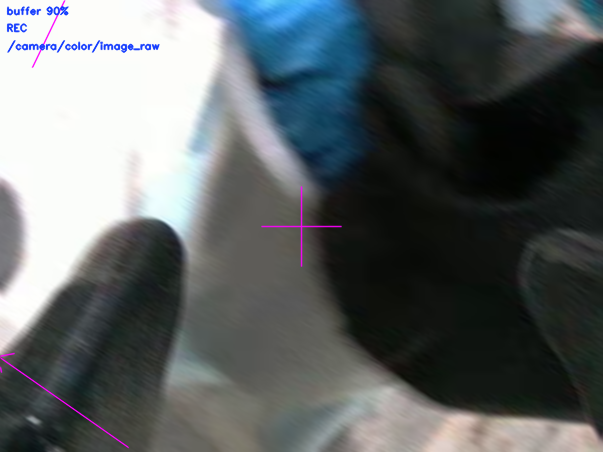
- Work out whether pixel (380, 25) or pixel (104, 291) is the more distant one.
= pixel (380, 25)
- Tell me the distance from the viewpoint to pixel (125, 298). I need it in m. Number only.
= 0.073
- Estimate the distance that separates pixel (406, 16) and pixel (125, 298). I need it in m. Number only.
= 0.238
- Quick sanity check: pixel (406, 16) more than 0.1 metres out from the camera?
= yes
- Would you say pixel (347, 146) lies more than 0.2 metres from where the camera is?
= yes
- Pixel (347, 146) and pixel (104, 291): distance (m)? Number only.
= 0.241
